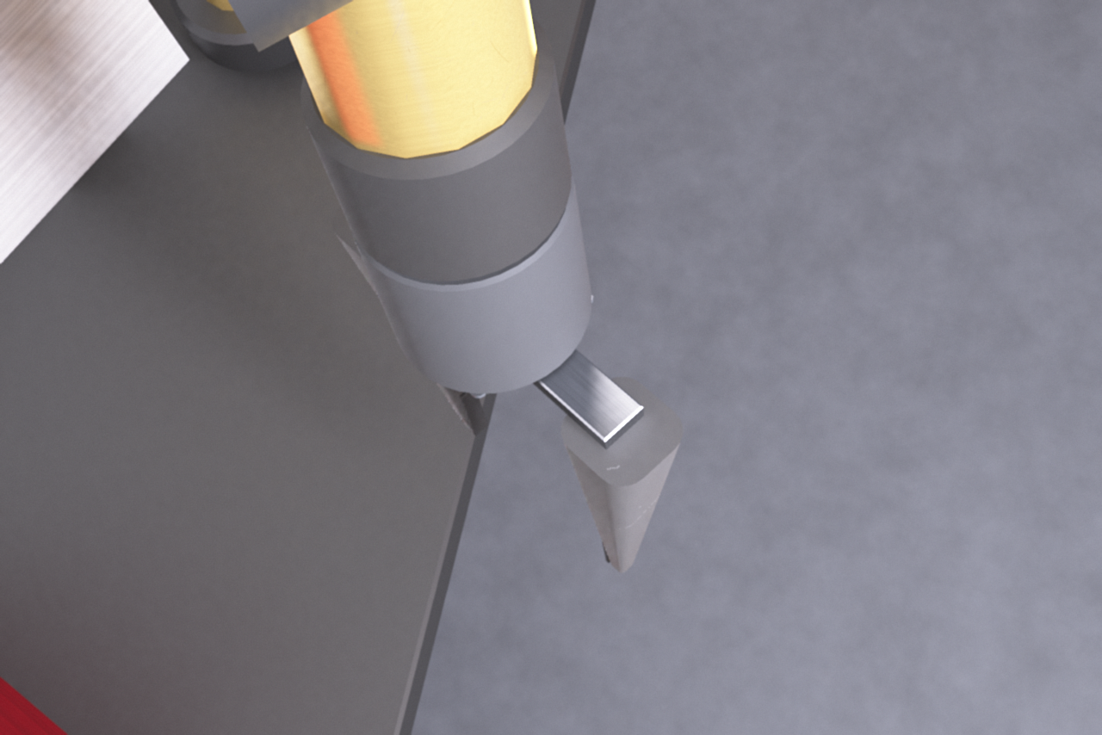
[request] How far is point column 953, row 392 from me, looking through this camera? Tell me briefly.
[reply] 123.9 cm or so.
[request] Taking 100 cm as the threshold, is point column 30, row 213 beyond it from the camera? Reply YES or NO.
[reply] NO
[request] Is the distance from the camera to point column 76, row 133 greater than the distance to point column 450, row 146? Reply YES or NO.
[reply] YES
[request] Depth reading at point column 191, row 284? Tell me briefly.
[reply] I'd say 64.9 cm.
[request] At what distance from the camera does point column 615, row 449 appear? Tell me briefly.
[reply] About 33.9 cm.
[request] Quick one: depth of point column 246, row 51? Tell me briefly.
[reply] Depth: 66.1 cm.
